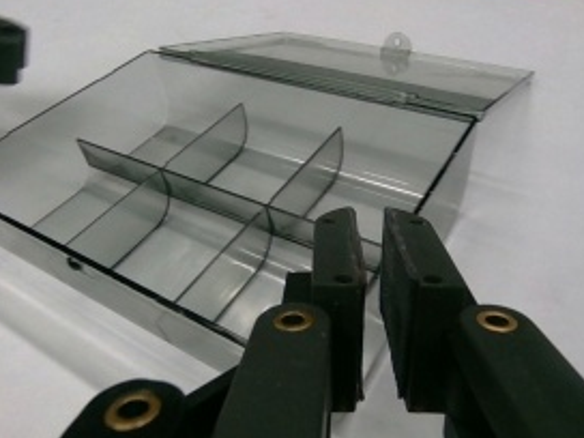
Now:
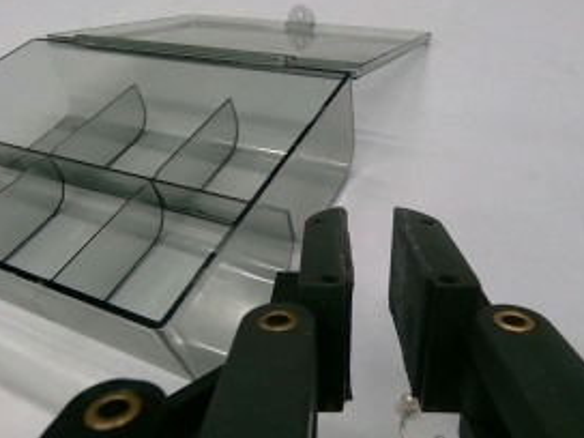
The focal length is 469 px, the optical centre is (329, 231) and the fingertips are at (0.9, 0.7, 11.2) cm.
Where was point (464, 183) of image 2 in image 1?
[578, 237]
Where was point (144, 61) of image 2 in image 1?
[257, 82]
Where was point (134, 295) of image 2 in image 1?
[239, 318]
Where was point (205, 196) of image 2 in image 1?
[307, 224]
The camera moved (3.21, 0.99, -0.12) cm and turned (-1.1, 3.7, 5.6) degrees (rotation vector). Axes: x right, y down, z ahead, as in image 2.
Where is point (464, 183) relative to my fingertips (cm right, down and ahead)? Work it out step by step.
Same point in image 1: (578, 237)
Lens distortion: small
Without the rotation = (578, 237) rotated by (1.1, -3.7, -5.6) degrees = (540, 206)
Disparity in x = 540 - 464 = 76 px
Pixels from centre = 540 - 329 = 211 px
Depth = (focal length * move right - pixels from centre * move ahead) / disparity = (469 * 3.21 - 211 * (-0.12)) / 76 = (1505.49 - (-25.32)) / 76 = 1530.81 / 76 = 20.1 cm
Right of the camera = (x - centre x) * depth / focal length = (464 - 329) * 20.1 / 469 = 5.8 cm
Down from the camera = (y - centre y) * depth / focal length = (183 - 231) * 20.1 / 469 = -2.1 cm
Offset = (right, down, depth) - fingertips = (5.8, -2.1, 20.1) - (0.9, 0.7, 11.2) = (4.9, -2.8, 8.9) cm
Between the fingers? no
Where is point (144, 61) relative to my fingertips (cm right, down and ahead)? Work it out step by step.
Same point in image 1: (257, 82)
Lens distortion: small
Without the rotation = (257, 82) rotated by (1.1, -3.7, -5.6) degrees = (210, 79)
Disparity in x = 210 - 144 = 66 px
Pixels from centre = 210 - 329 = -119 px
Depth = (focal length * move right - pixels from centre * move ahead) / disparity = (469 * 3.21 - (-119) * (-0.12)) / 66 = (1505.49 - 14.28) / 66 = 1491.21 / 66 = 22.6 cm
Right of the camera = (x - centre x) * depth / focal length = (144 - 329) * 22.6 / 469 = -8.9 cm
Down from the camera = (y - centre y) * depth / focal length = (61 - 231) * 22.6 / 469 = -8.2 cm
Offset = (right, down, depth) - fingertips = (-8.9, -8.2, 22.6) - (0.9, 0.7, 11.2) = (-9.8, -8.9, 11.4) cm
Between the fingers? no
